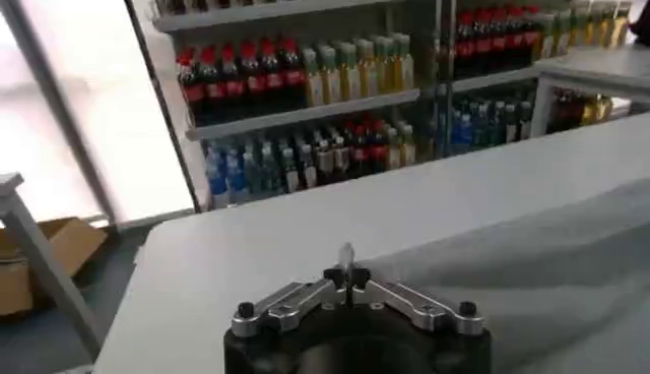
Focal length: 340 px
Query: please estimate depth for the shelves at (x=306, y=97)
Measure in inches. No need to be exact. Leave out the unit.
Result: 50
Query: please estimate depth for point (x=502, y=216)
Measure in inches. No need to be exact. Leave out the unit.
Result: 16
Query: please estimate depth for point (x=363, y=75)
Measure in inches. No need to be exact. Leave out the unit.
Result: 49
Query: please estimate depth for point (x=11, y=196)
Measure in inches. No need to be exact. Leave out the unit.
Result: 31
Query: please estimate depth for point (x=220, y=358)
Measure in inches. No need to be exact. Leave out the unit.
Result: 11
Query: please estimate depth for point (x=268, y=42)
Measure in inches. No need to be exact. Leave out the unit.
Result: 50
